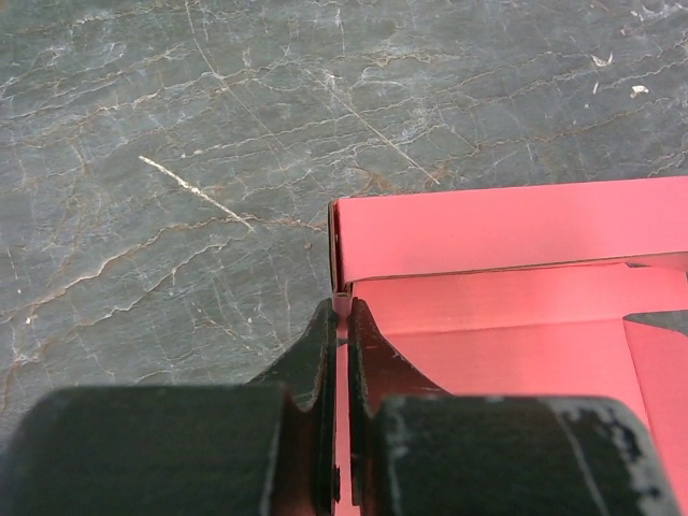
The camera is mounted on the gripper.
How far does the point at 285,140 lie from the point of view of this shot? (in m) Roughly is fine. 0.21 meters
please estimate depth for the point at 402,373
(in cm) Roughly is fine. 9 centimeters
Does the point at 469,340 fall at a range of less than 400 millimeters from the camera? yes
